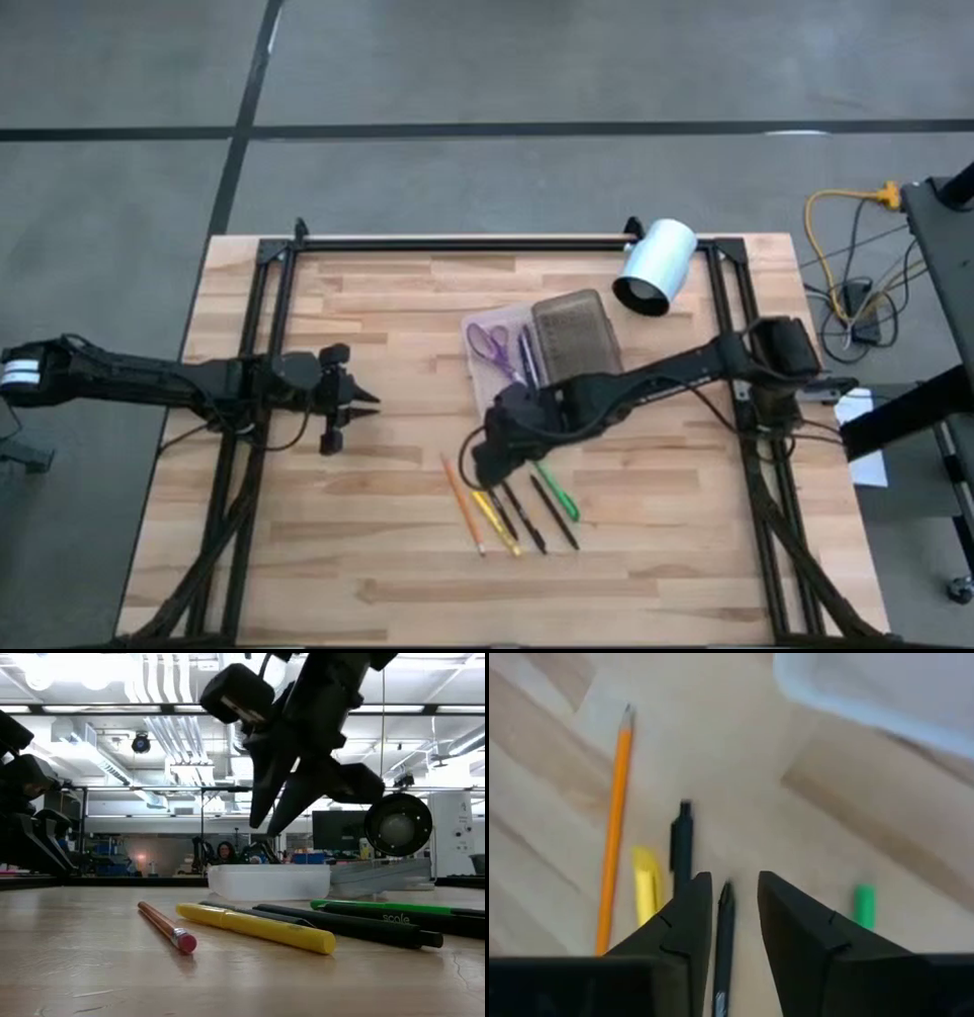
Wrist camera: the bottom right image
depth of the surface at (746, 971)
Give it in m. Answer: 0.188
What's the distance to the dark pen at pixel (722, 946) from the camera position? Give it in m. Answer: 0.182
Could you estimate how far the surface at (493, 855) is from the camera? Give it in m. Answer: 0.235
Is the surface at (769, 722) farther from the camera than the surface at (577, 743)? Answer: No.
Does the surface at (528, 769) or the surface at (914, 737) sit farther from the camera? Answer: surface at (528, 769)
